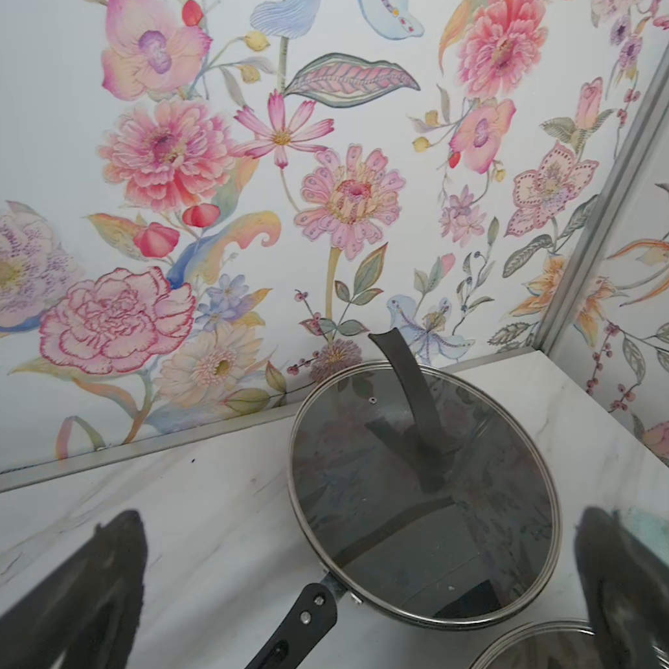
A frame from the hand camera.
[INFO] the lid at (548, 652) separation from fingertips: 401 millimeters
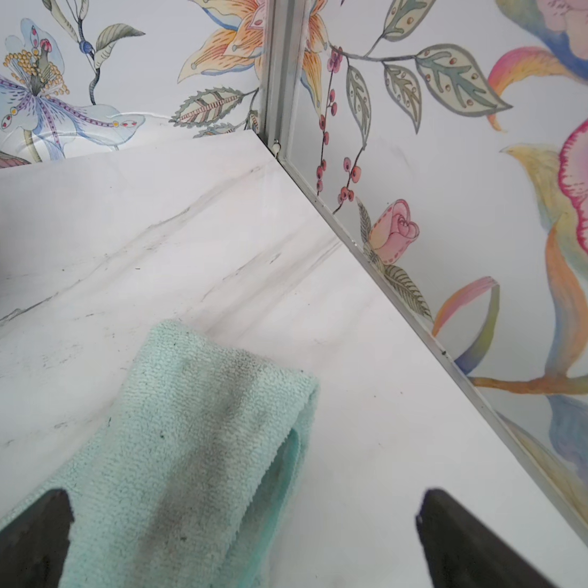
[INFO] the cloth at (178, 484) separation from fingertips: 83 millimeters
